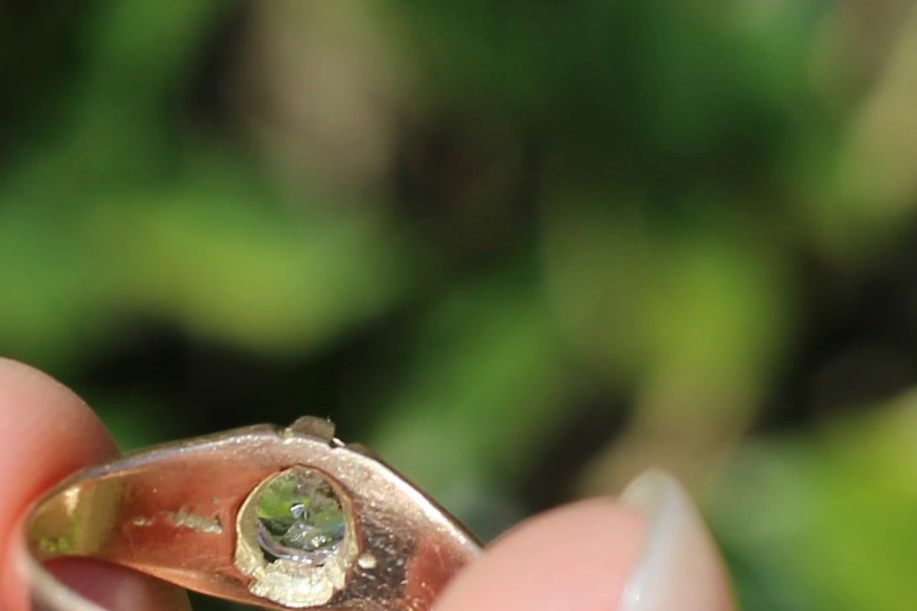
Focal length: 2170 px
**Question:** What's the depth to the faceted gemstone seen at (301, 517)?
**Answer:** Estimated at 8 cm.

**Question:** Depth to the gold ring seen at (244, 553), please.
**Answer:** Looks like 9 cm.

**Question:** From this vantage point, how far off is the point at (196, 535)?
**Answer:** Around 9 cm.

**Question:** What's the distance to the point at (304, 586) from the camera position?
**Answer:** It's roughly 8 cm from the lens.

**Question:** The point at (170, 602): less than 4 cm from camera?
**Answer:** No.

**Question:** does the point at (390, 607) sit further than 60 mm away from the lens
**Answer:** Yes.

